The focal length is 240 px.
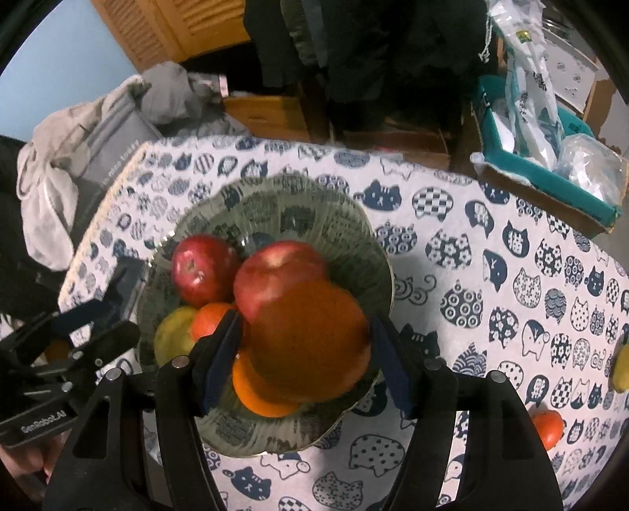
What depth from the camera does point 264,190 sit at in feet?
0.883

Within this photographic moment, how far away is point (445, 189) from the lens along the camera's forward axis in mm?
195

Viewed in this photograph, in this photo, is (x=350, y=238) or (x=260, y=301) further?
(x=350, y=238)

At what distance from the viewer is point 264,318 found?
10.1 centimetres

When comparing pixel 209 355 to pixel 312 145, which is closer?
pixel 209 355

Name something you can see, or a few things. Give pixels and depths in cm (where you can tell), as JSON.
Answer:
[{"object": "large orange", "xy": [310, 342], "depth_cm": 9.4}, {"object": "bowl", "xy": [365, 244]}]

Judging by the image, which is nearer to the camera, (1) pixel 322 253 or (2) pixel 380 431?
(2) pixel 380 431

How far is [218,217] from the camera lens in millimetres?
280

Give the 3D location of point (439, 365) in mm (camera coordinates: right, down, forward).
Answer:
(47, 39, 68)

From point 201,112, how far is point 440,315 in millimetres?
798

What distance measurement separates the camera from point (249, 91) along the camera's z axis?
69.2cm

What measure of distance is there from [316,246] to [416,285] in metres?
0.101

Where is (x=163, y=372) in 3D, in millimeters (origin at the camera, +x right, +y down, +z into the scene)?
(-47, 39, 64)

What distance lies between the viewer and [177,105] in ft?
1.770

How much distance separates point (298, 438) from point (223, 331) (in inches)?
3.83

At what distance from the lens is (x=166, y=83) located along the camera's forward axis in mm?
494

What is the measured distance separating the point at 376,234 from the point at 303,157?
0.126m

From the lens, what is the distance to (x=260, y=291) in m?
0.156
